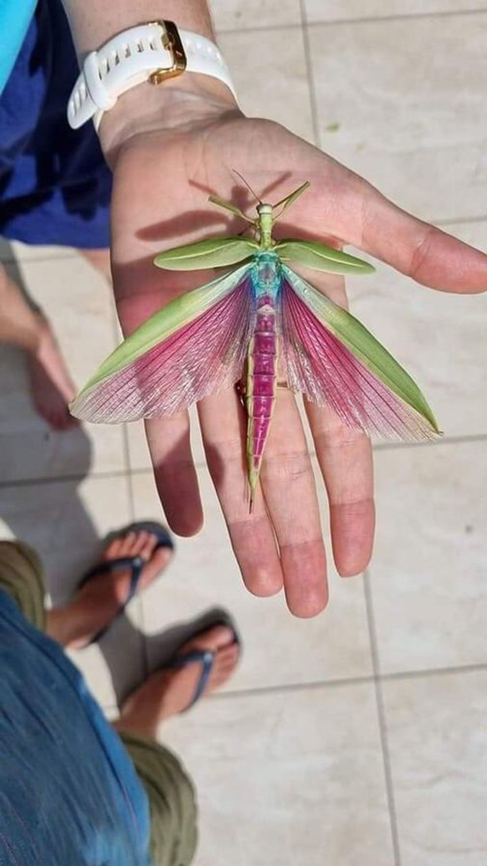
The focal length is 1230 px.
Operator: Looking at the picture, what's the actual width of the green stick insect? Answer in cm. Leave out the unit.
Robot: 10.9
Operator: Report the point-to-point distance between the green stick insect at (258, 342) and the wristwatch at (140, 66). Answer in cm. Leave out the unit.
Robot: 10.8
